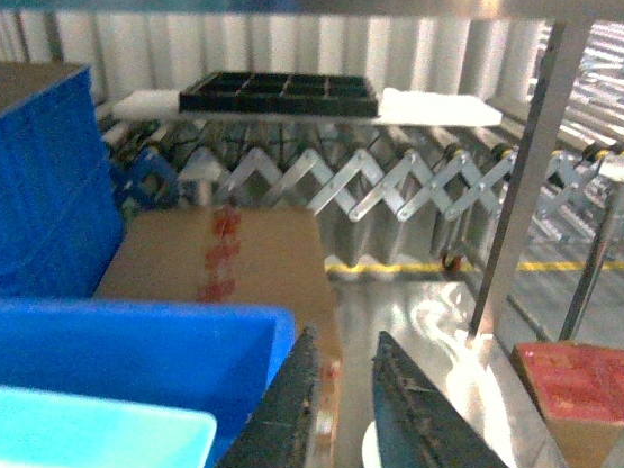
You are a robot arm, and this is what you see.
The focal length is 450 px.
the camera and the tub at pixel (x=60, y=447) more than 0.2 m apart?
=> Yes.
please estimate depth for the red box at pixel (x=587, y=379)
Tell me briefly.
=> Roughly 0.892 m from the viewpoint.
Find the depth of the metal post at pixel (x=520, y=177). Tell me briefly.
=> Approximately 0.754 m.
